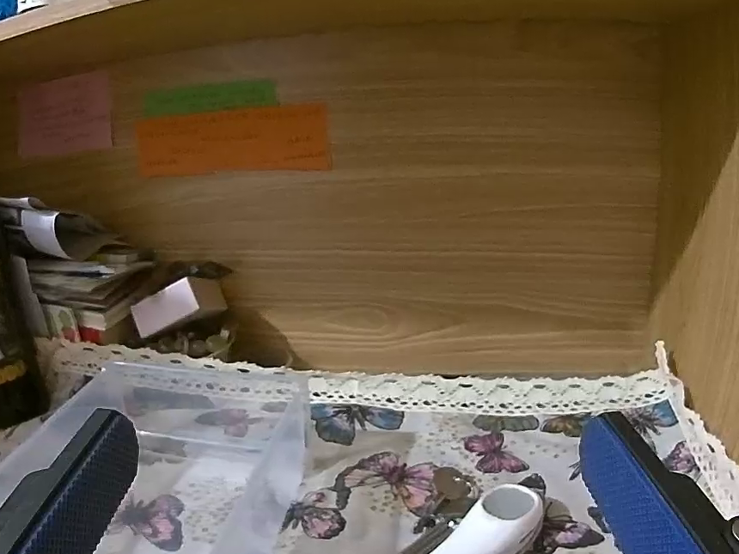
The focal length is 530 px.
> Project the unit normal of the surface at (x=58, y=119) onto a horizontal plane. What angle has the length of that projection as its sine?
90°.
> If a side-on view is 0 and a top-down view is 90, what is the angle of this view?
18°.
